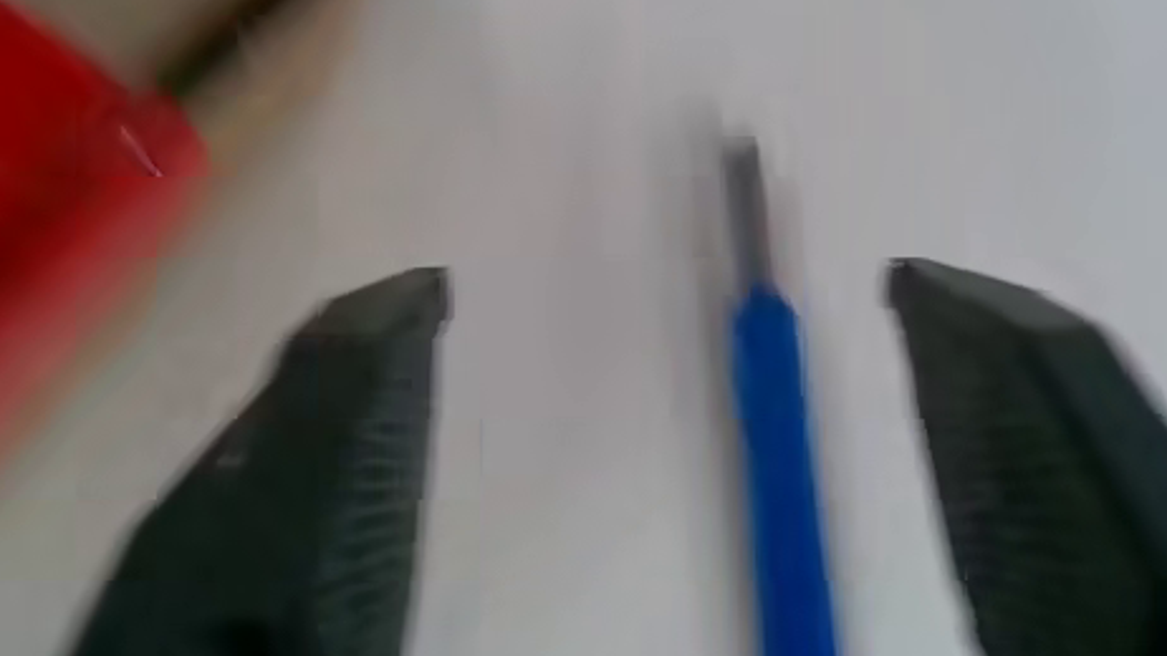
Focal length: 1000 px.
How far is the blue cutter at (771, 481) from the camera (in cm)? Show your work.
Real size ≈ 1.1 cm
Edge pixels: (747, 484), (815, 476)
Size in the image = sqrt((815 - 747)^2 + (484 - 476)^2) = 68 px
Distance from the camera = focal length * real size / size in the image = 1000 * 1.1 / 68 = 16.2 cm
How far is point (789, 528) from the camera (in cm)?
15.7
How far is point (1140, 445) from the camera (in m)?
0.066
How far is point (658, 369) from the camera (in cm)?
16.6
